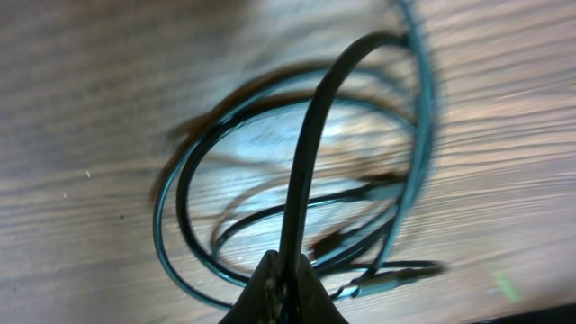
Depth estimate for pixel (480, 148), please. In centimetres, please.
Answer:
Around 16.1 centimetres.
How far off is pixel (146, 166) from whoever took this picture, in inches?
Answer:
5.3 inches.
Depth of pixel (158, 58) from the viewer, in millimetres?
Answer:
Maybe 104 millimetres.
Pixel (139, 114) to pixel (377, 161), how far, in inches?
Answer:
roughly 4.6 inches
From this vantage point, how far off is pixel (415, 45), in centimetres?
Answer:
I'd estimate 11.5 centimetres.
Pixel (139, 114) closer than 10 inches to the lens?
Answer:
yes
